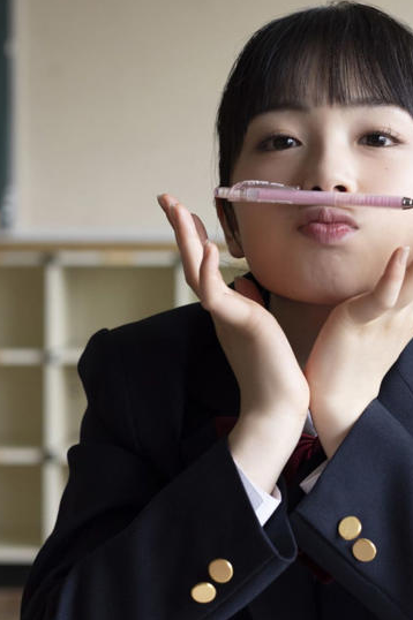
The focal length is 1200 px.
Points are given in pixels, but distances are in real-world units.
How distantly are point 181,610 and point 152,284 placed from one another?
12.0 ft

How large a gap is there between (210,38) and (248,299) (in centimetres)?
370

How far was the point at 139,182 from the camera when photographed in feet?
15.3

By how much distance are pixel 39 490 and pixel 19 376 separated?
1.47 feet

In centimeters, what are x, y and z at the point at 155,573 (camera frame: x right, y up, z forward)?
(-4, -21, 96)

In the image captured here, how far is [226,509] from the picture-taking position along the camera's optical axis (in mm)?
952

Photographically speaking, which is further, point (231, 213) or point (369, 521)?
point (231, 213)

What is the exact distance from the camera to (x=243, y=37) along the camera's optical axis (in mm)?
4658

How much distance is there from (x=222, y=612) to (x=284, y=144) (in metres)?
0.42

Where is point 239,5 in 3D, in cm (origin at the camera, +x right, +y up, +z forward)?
(13, 118, 461)

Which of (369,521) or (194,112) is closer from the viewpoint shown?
(369,521)

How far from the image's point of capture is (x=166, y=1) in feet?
15.2

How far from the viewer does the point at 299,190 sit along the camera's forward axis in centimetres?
103

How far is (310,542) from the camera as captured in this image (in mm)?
948

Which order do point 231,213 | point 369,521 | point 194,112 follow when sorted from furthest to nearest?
point 194,112
point 231,213
point 369,521

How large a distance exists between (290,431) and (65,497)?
245 mm

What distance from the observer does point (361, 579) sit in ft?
3.10

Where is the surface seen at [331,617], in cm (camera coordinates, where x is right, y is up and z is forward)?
(11, -28, 110)

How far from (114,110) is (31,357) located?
1.04 metres

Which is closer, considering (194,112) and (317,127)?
(317,127)

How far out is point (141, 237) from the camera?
15.3 ft

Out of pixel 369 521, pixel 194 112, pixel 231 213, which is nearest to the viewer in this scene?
pixel 369 521

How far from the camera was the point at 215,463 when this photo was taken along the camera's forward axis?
38.4 inches
